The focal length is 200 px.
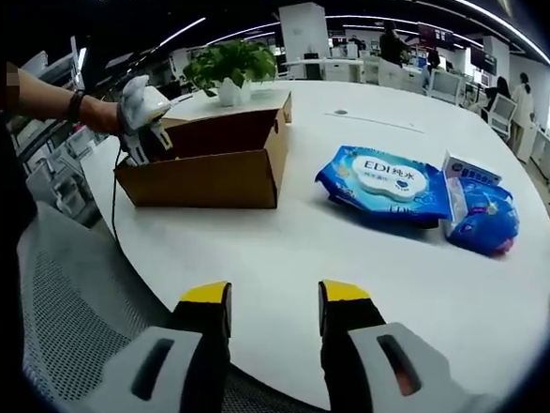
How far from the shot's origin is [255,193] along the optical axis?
25.4cm

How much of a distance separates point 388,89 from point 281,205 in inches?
36.55

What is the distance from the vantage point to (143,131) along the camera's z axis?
10.66 inches

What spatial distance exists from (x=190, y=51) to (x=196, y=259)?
22.001 feet

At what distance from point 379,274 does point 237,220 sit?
0.620 feet

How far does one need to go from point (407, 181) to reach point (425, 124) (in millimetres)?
399

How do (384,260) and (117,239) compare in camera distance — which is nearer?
(384,260)

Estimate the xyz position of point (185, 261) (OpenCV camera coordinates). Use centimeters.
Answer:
(-11.2, 7.0, 22.4)

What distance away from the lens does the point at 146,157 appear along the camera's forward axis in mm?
271

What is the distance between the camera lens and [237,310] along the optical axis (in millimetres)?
174

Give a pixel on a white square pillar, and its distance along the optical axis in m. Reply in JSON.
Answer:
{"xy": [303, 29], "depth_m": 3.577}

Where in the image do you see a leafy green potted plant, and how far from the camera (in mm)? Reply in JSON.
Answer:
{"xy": [228, 67], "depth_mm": 571}

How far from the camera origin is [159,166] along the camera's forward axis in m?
0.245

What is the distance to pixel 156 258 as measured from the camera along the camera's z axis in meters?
0.230

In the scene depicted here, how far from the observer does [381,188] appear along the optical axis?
0.217 m

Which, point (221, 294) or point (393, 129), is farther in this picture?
point (393, 129)

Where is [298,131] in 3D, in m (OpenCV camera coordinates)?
(0.056, -0.175, 0.440)

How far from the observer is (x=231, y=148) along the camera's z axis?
1.252 ft
